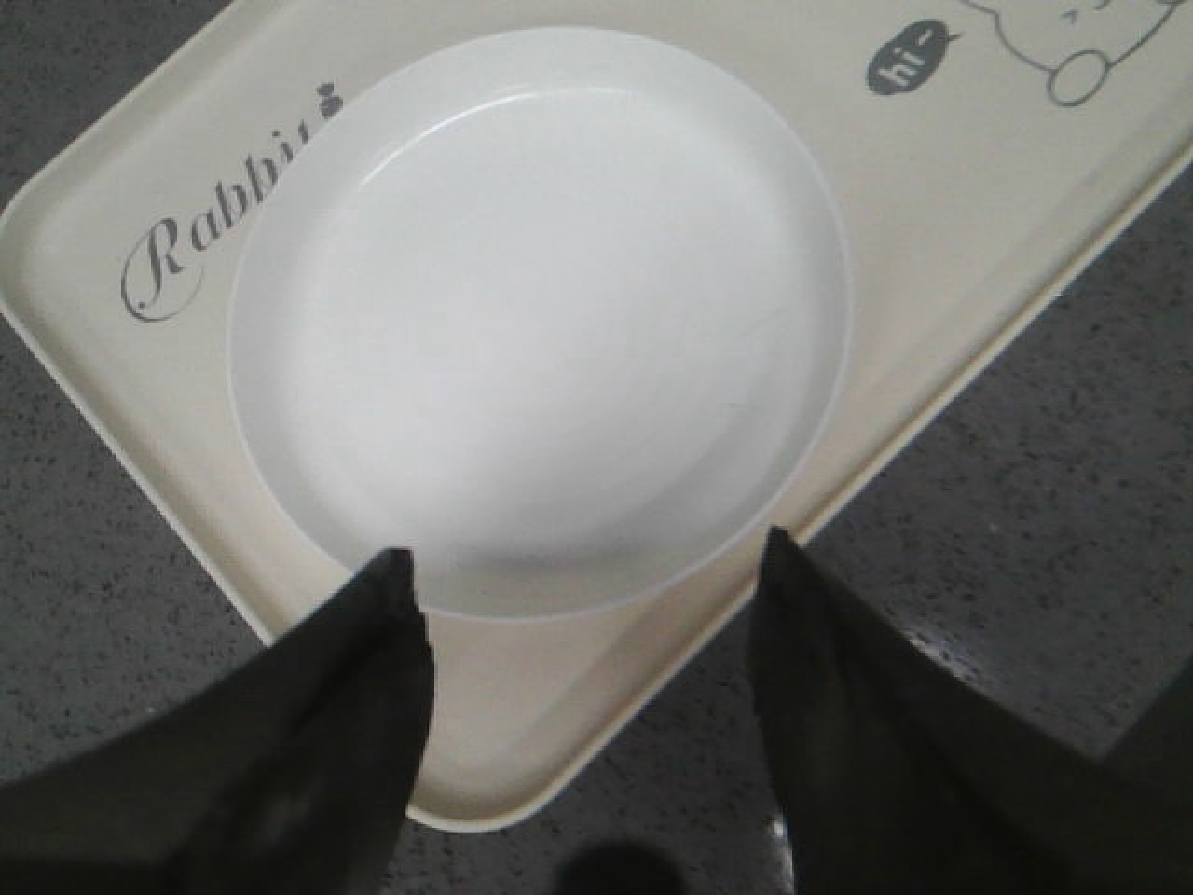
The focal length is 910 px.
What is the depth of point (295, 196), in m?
0.293
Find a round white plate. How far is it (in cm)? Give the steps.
Pixel: (541, 302)
Opposite edges: (232, 358), (847, 286)
Size in the image = √((847 − 232)² + (358 − 286)²) = 619 px
Actual size ≈ 18.5 cm
Depth = focal length × actual size ÷ size in the image = 910 × 18.5 ÷ 619 = 27.2 cm
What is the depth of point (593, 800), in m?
0.250
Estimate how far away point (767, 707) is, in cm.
11.4
